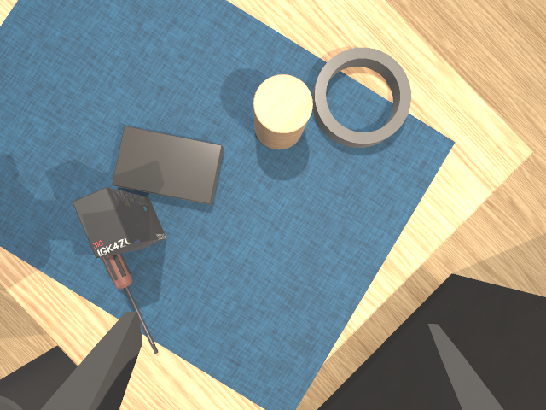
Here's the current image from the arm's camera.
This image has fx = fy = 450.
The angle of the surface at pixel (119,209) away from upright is 1 deg.
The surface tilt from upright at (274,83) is 90 deg.
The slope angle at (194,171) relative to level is 0 deg.
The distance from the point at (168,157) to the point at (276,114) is 12.8 centimeters.
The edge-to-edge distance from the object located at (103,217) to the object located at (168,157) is 0.5 centimeters.
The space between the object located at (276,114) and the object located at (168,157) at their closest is 3.7 centimeters.
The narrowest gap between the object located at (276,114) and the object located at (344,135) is 1.3 centimeters.
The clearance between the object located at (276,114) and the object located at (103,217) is 12.9 centimeters.
